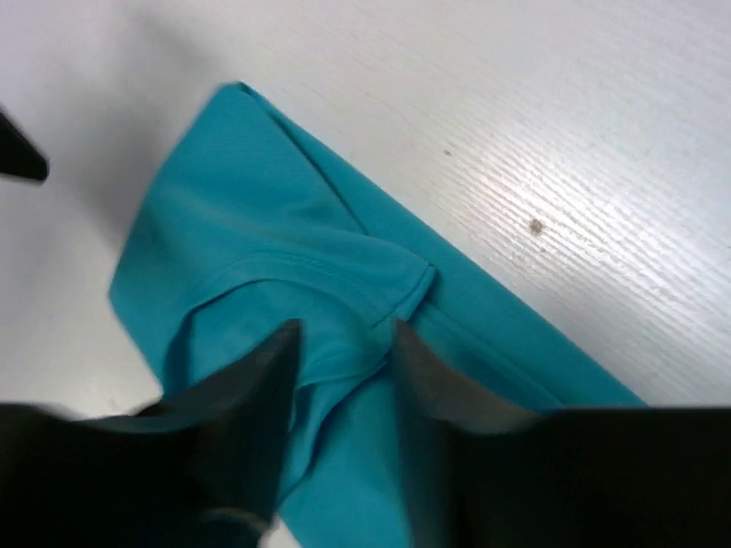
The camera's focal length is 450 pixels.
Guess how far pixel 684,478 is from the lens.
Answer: 3.0 centimeters
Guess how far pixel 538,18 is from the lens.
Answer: 20.0 centimeters
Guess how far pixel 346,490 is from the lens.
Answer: 22.9 centimeters
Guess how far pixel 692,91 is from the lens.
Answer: 17.4 centimeters
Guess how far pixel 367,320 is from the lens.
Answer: 19.7 centimeters
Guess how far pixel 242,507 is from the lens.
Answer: 7.9 centimeters
